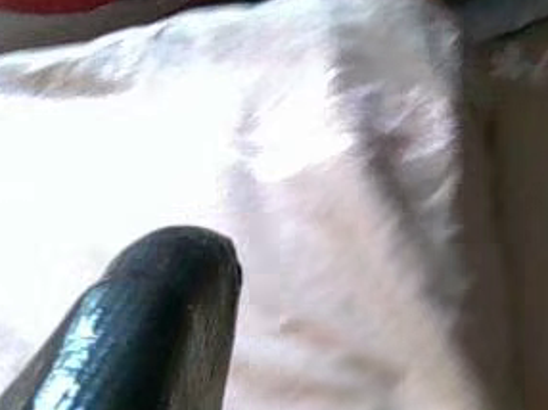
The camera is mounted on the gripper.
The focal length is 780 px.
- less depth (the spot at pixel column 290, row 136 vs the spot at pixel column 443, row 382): the spot at pixel column 443, row 382
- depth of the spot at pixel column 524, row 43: 58.1 cm
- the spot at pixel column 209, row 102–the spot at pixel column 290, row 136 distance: 7.6 cm
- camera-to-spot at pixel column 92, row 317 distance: 7.1 cm
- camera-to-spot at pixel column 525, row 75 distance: 55.5 cm
